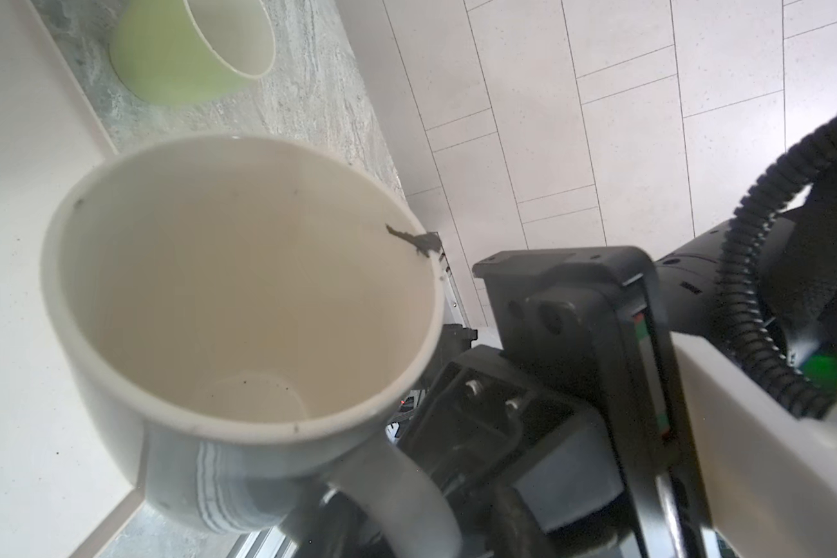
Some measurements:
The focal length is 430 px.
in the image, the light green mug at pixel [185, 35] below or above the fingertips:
above
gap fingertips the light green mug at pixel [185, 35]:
31 cm
